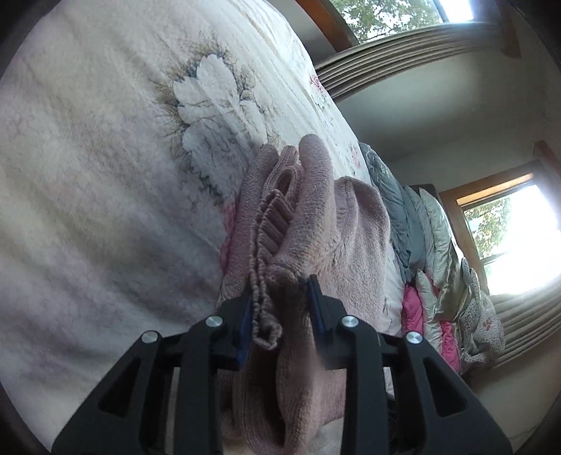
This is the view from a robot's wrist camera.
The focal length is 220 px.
The depth of the small pink knit sweater at 316,217 is 13.0 centimeters.
The depth of the large white flower at 214,105 is 15.9 centimeters.
The depth of the point at 188,126 is 13.3 centimeters.
The depth of the point at 223,331 is 7.3 centimeters.
The depth of the point at 209,232 is 14.2 centimeters.
The depth of the point at 179,60 is 12.3 centimeters.
